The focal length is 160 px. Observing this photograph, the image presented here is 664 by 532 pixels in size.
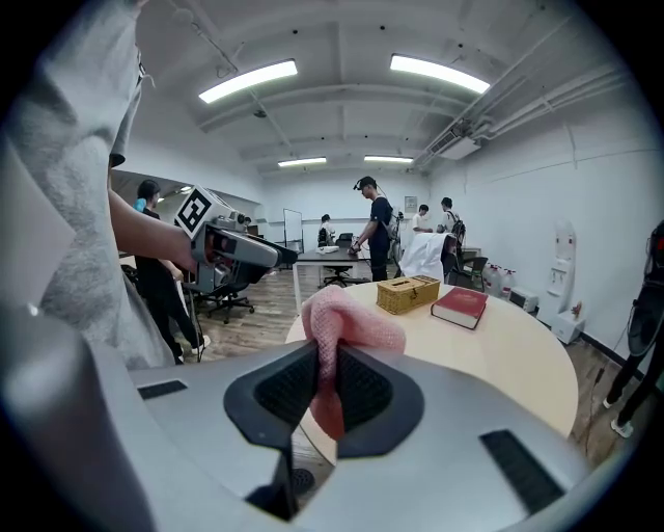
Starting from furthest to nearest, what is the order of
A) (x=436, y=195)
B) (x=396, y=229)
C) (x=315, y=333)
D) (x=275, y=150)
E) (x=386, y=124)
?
1. (x=436, y=195)
2. (x=275, y=150)
3. (x=386, y=124)
4. (x=396, y=229)
5. (x=315, y=333)

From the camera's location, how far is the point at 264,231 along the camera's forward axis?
17.018 ft

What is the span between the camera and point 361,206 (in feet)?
15.814

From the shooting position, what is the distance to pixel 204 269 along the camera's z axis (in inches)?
7.93

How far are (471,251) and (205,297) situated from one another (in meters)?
5.127

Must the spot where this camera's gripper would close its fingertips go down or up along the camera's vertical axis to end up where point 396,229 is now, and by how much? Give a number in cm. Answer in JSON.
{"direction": "up", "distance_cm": 47.6}

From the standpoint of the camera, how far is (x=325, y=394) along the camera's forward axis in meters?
0.098

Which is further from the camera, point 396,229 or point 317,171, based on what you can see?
point 317,171

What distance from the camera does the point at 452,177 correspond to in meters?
3.210

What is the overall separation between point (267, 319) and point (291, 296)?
75.9 centimetres

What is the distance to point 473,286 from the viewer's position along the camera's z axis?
253.0 cm

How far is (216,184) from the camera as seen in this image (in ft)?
9.551

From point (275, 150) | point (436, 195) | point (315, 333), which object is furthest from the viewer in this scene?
point (436, 195)

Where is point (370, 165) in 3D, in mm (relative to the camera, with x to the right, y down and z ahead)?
(1238, -3060, 4359)

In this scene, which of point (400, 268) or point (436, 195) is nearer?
point (400, 268)

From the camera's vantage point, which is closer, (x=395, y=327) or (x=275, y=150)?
(x=395, y=327)

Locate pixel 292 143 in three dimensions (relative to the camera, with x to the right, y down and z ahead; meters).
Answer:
(-1.026, -3.139, 3.464)

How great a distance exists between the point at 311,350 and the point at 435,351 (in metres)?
0.449

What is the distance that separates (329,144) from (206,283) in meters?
4.518

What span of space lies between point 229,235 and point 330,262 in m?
1.603

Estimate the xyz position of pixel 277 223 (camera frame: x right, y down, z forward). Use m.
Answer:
(-1.839, -1.366, 5.132)

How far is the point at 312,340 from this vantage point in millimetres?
99

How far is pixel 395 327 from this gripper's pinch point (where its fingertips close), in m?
0.055

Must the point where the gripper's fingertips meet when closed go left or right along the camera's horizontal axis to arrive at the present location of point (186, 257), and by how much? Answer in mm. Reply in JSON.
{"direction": "left", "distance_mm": 238}

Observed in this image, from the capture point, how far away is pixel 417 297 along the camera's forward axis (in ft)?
1.980

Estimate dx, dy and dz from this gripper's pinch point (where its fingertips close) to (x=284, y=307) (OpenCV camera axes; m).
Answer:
(-0.687, 0.594, 2.143)

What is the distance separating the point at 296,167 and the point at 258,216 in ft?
6.812
